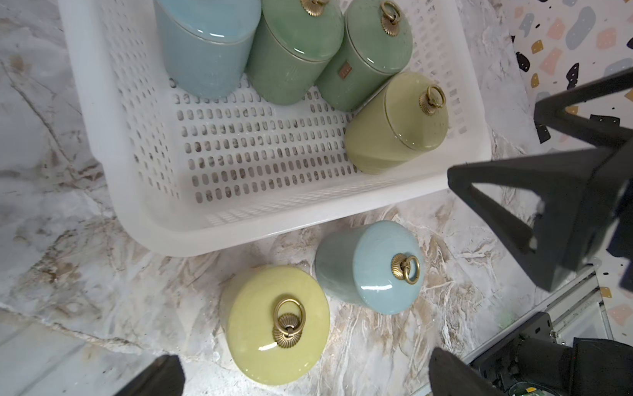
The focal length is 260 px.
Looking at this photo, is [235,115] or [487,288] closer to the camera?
[235,115]

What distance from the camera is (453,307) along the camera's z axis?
0.368 meters

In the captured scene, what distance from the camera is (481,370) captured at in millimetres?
357

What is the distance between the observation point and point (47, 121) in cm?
21.4

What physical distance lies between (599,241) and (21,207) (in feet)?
1.195

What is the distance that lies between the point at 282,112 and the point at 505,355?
45.6 centimetres

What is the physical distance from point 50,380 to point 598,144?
42.5cm

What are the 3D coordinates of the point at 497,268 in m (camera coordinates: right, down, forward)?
(0.293, 0.108, 0.424)

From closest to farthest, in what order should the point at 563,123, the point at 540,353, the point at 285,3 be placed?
the point at 563,123, the point at 285,3, the point at 540,353

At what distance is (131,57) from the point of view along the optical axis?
19.7 centimetres

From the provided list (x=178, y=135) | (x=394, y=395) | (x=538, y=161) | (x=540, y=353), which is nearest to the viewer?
(x=538, y=161)

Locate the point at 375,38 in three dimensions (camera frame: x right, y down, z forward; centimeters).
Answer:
(5.5, -14.0, 25.8)

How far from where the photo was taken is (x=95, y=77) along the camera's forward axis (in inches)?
5.75

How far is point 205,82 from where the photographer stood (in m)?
0.240

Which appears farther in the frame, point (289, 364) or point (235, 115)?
point (235, 115)

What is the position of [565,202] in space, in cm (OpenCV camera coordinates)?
(10.2, 0.2, 11.1)

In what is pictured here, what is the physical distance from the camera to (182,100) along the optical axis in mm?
259

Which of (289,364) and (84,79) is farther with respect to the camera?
(289,364)

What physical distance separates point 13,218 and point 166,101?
0.149 meters

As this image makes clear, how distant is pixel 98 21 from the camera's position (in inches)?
6.15

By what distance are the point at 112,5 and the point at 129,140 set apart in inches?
4.13

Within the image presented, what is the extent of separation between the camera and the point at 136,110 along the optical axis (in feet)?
0.586

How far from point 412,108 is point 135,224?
9.63 inches
